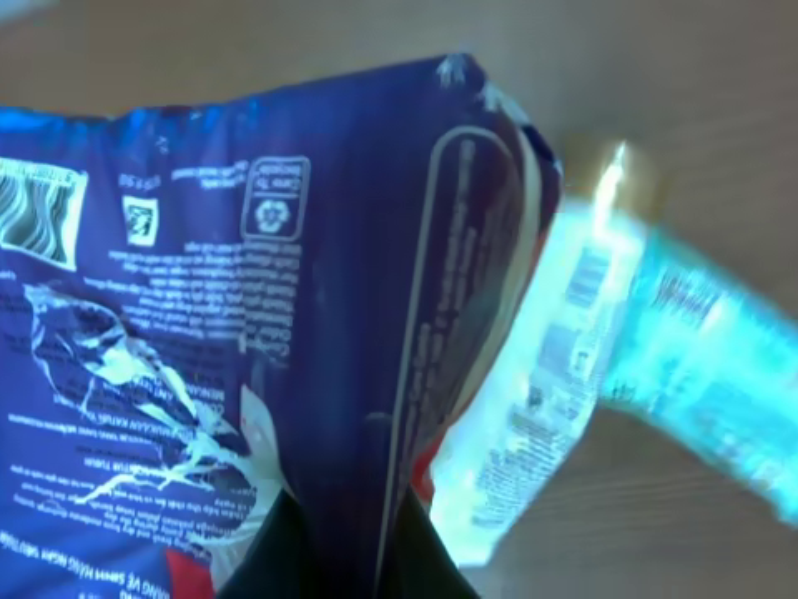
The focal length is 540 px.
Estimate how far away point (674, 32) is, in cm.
22.7
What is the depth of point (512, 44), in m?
0.237
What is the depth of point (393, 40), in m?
0.245
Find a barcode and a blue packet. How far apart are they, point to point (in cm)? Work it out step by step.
Barcode: pixel (29, 198), depth ≈ 10.4 cm
Blue packet: pixel (787, 441), depth ≈ 24.1 cm
Difference across the image ≈ 27.4 cm
Depth difference = 24.1 - 10.4 = 13.7 cm
Straight-line distance = √(difference across the image² + depth difference²) = √(27.4² + 13.7²) = 30.6 cm
